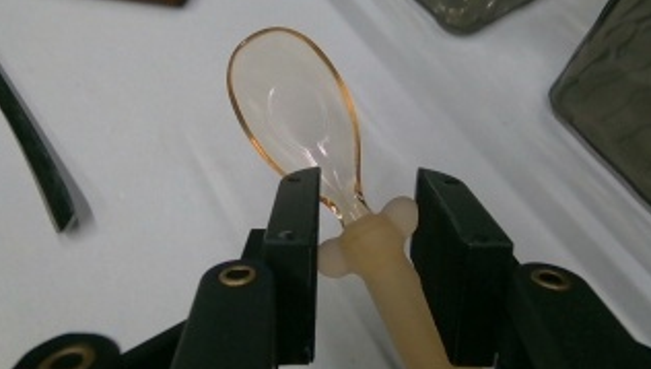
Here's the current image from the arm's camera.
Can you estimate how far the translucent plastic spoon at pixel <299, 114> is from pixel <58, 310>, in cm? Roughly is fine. 10 centimeters
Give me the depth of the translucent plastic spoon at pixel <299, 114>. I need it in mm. 101 millimeters
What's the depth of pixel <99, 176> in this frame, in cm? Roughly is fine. 15 centimeters
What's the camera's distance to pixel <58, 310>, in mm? 133 millimeters
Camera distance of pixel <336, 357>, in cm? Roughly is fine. 13 centimeters
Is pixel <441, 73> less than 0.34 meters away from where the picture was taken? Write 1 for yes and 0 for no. 1
